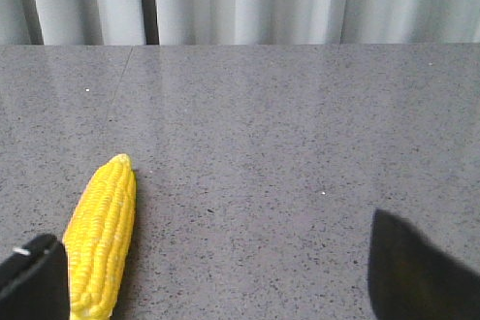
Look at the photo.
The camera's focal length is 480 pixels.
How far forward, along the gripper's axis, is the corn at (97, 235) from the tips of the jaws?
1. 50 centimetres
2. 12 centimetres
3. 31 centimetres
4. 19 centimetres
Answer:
4.
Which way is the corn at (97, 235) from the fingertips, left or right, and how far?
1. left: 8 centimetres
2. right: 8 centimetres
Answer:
1.
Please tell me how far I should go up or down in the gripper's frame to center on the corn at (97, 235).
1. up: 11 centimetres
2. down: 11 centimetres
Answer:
2.
